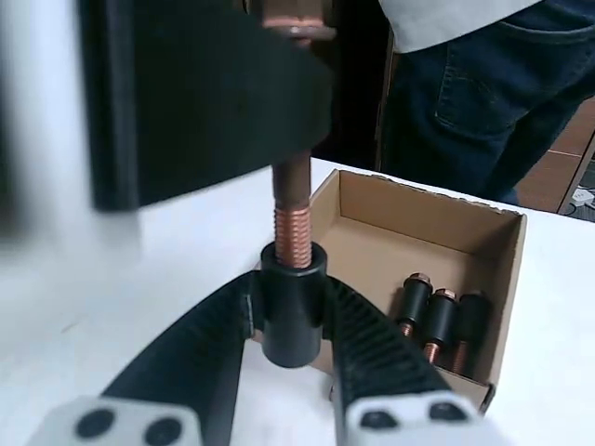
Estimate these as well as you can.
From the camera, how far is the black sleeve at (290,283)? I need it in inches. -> 4.8 inches
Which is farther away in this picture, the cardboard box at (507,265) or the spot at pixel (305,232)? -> The cardboard box at (507,265)
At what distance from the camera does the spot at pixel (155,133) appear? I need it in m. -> 0.057 meters
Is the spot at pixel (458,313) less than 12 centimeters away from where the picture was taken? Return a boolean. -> False
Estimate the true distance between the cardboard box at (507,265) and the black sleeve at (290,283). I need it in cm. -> 23.6 centimeters
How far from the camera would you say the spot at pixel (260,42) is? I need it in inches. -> 2.8 inches
